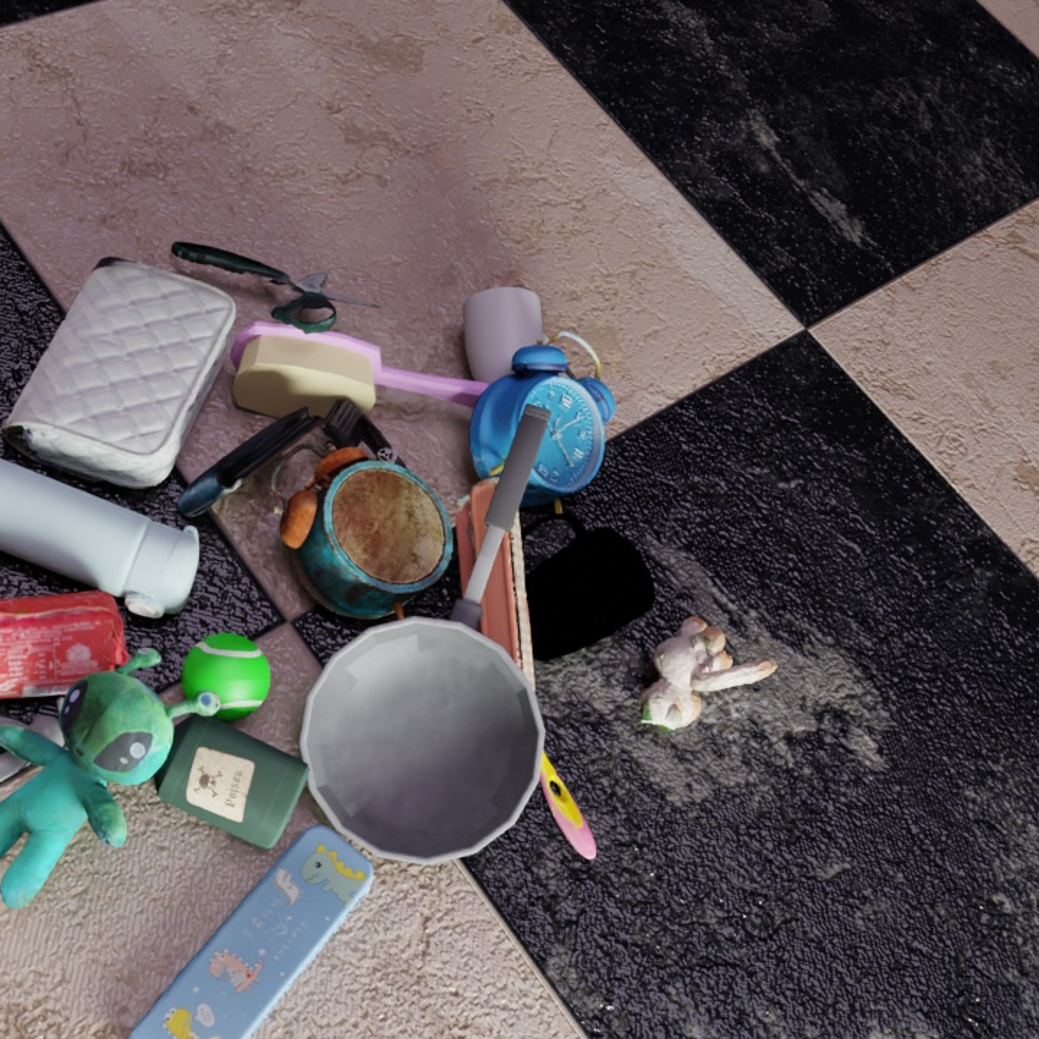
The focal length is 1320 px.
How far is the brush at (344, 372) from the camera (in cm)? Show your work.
Opposite edges: (232, 362), (476, 403)
True size across the view ≈ 21.1 cm
Apparent size = √((476 - 232)² + (403 - 362)²) = 247 px
Depth = focal length × true size / apparent size = 1320 × 21.1 / 247 = 112.8 cm
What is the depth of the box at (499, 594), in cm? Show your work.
Opposite edges: (490, 481), (508, 654)
True size across the view ≈ 13.9 cm
Apparent size = √((508 - 490)² + (654 - 481)²) = 174 px
Depth = focal length × true size / apparent size = 1320 × 13.9 / 174 = 105.4 cm
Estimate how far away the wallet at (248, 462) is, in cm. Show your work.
Opposite edges: (178, 512), (309, 411)
True size across the view ≈ 13.3 cm
Apparent size = √((309 - 178)² + (512 - 411)²) = 165 px
Depth = focal length × true size / apparent size = 1320 × 13.3 / 165 = 106.4 cm
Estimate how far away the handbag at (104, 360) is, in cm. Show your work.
Opposite edges: (172, 272), (75, 474)
True size across the view ≈ 18.3 cm
Apparent size = √((172 - 75)² + (474 - 272)²) = 224 px
Depth = focal length × true size / apparent size = 1320 × 18.3 / 224 = 107.8 cm
